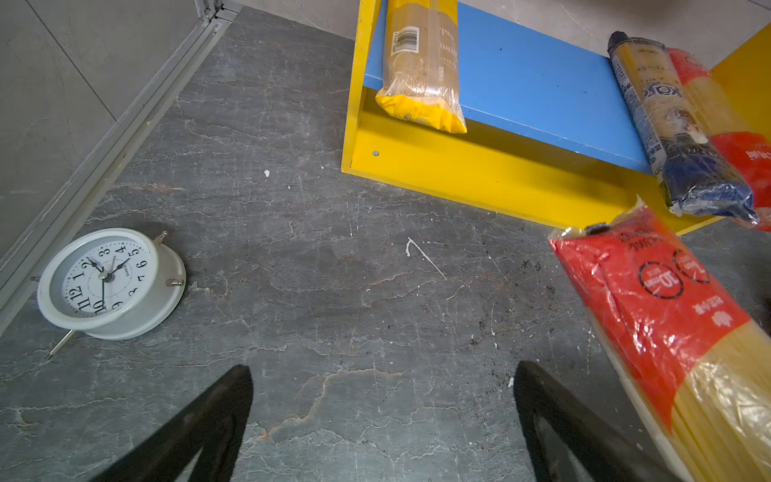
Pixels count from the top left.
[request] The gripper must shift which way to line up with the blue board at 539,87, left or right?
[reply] Right.
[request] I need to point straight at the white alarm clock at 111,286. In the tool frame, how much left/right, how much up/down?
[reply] 22.7 cm to the left, 5.4 cm down.
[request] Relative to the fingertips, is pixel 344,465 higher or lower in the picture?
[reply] Lower.
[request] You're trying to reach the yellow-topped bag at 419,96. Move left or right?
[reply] Right.
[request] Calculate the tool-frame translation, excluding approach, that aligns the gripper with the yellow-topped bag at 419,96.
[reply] 3.0 cm to the right, 7.9 cm up.
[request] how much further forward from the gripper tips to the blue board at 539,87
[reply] 29.0 cm.
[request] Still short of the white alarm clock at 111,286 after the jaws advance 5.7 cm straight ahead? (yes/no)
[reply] Yes.
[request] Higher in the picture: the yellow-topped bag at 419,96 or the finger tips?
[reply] The yellow-topped bag at 419,96.
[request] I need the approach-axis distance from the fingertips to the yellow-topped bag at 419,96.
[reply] 17.6 cm.
